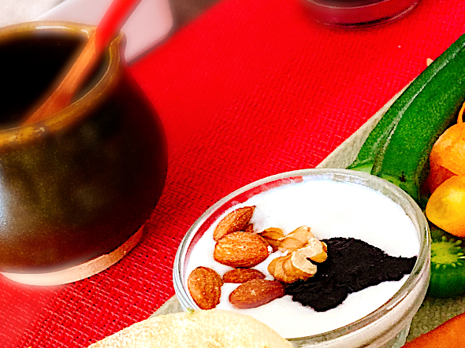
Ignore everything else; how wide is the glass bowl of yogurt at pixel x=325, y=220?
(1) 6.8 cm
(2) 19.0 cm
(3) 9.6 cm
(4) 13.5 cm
1
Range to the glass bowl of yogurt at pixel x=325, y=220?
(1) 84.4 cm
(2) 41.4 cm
2
